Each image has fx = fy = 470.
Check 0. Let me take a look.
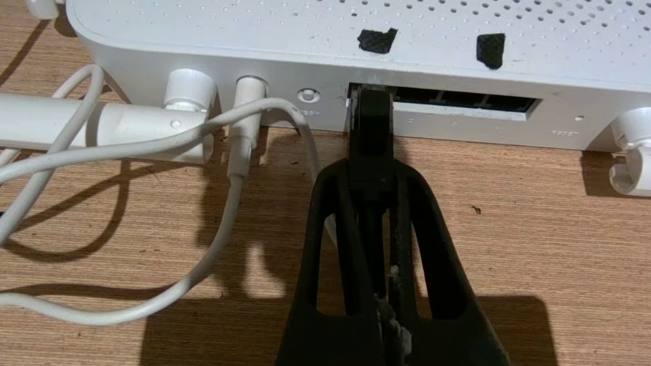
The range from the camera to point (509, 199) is 15.0 cm.
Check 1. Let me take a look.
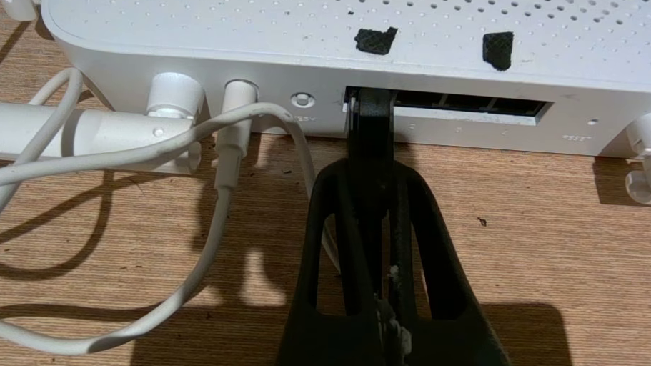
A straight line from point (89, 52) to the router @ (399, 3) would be 7.9 cm long.
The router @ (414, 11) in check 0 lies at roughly 13.2 cm from the camera.
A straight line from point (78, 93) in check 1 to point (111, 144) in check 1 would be 1.7 cm long.
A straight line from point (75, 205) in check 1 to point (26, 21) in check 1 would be 7.2 cm long.
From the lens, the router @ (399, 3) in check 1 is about 12.3 cm away.
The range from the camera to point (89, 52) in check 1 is 11.5 cm.
